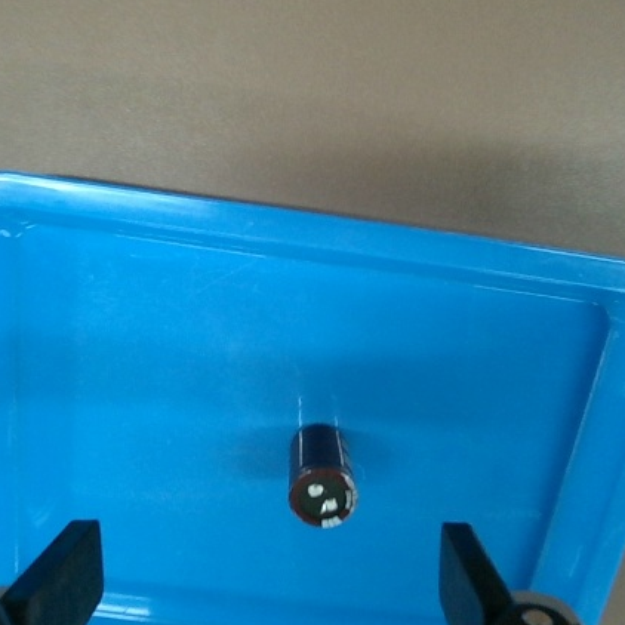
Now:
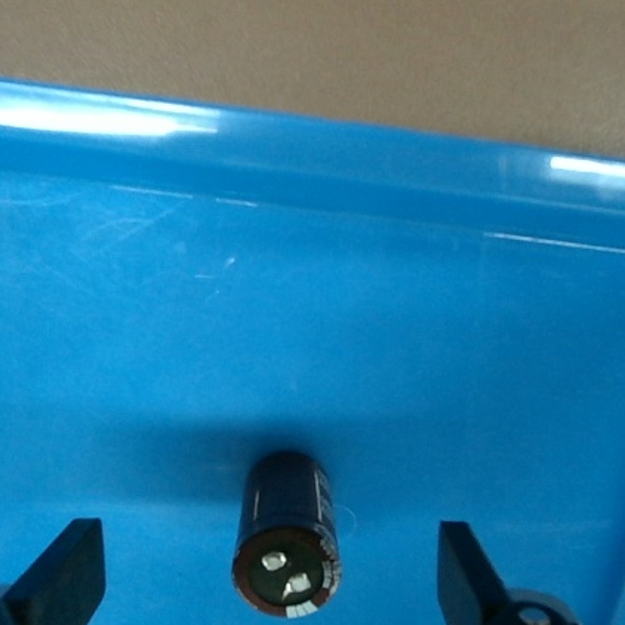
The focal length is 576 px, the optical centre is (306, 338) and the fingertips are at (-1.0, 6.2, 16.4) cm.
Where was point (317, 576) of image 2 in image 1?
[342, 501]
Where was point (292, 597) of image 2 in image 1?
[326, 514]
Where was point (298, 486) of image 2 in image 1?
[329, 445]
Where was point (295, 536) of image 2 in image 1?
[329, 475]
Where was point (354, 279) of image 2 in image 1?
[369, 311]
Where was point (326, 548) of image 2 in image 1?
[348, 482]
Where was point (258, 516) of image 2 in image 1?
[303, 462]
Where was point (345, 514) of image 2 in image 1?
[358, 468]
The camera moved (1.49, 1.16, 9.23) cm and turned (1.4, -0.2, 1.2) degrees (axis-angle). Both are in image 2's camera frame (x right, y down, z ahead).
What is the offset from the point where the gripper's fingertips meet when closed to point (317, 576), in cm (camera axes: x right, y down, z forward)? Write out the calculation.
Match in image 1: (342, 501)
Lens distortion: small
Corrected for the turn = (342, 501) rotated by (-1.4, 0.2, -1.2) degrees = (348, 516)
Parallax in y = 516 - 576 = -60 px
Pixels from centre = 516 - 338 = 178 px
Depth = (focal length × move down - pixels from centre × move ahead) / parallax = (576 × 1.16 - 178 × 9.23) / (-60) = (668.16 - 1642.94) / (-60) = -974.78 / (-60) = 16.2 cm
Right of the camera = (x - centre x) × depth / focal length = (317 - 306) × 16.2 / 576 = 0.3 cm
Down from the camera = (y - centre y) × depth / focal length = (576 - 338) × 16.2 / 576 = 6.7 cm
From the fingertips = (right, down, depth) - fingertips = (0.3, 6.7, 16.2) - (-1.0, 6.2, 16.4) = (1.3, 0.5, -0.2) cm
Between the fingers? yes
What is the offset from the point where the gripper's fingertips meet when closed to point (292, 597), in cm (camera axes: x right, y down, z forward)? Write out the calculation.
Match in image 1: (326, 514)
Lens distortion: small
Corrected for the turn = (326, 514) rotated by (-1.4, 0.2, -1.2) degrees = (332, 529)
Parallax in y = 529 - 597 = -68 px
Pixels from centre = 529 - 338 = 191 px
Depth = (focal length × move down - pixels from centre × move ahead) / parallax = (576 × 1.16 - 191 × 9.23) / (-68) = (668.16 - 1762.93) / (-68) = -1094.77 / (-68) = 16.1 cm
Right of the camera = (x - centre x) × depth / focal length = (292 - 306) × 16.1 / 576 = -0.4 cm
Down from the camera = (y - centre y) × depth / focal length = (597 - 338) × 16.1 / 576 = 7.2 cm
From the fingertips = (right, down, depth) - fingertips = (-0.4, 7.2, 16.1) - (-1.0, 6.2, 16.4) = (0.6, 1.0, -0.3) cm
Between the fingers? maybe
